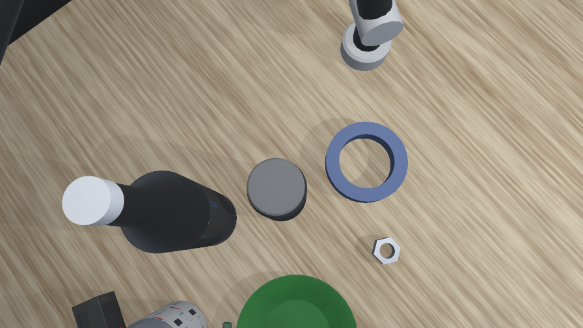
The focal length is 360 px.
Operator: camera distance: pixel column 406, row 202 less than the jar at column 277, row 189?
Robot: Nope.
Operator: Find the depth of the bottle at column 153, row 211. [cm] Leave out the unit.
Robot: 28.3
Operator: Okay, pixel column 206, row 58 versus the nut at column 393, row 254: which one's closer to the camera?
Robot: nut at column 393, row 254
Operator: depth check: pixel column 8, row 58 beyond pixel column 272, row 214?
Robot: Yep.
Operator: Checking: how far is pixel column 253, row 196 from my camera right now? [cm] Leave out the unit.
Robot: 40.5
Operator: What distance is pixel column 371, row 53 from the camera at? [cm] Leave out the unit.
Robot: 51.9
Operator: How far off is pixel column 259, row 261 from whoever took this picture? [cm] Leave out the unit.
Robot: 50.4
